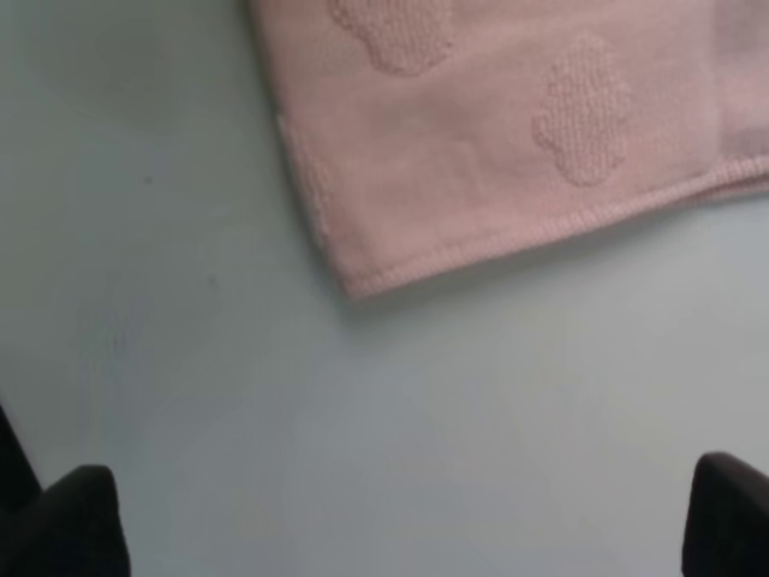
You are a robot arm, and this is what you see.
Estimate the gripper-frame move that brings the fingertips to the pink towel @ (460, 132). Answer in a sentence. Seen from the gripper's frame, the fingertips reach the pink towel by moving 0.019 metres right, 0.039 metres up and 0.090 metres forward.
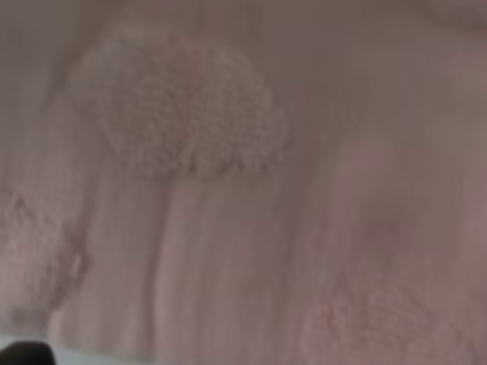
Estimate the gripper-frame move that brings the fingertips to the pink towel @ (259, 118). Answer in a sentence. Seen from the gripper's frame, the fingertips reach the pink towel @ (259, 118) by moving 0.022 metres left, 0.009 metres up and 0.076 metres forward.
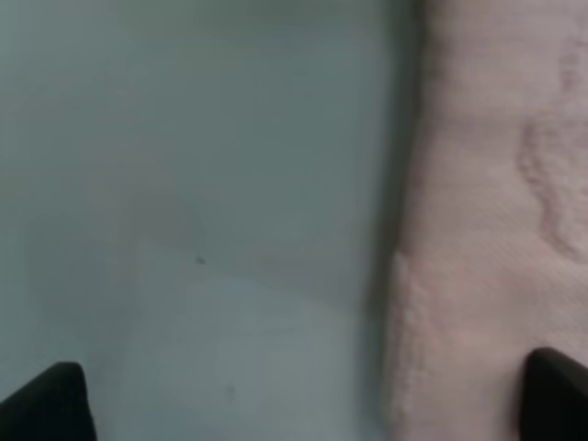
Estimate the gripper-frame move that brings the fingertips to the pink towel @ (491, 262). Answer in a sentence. Seen from the gripper's frame, the fingertips reach the pink towel by moving 0.035 metres right, 0.024 metres up and 0.002 metres back.
